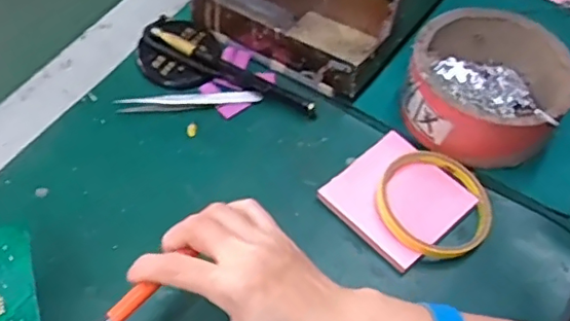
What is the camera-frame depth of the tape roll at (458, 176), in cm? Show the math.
Edge pixels: (375, 206), (491, 206)
Actual size parallel to the image plane ≈ 8.4 cm
Size in pixels = 491 − 375 = 116 px
Focal length ≈ 590 px
Distance from the camera = focal length × actual size / size in pixels = 590 × 8.4 / 116 = 42.7 cm
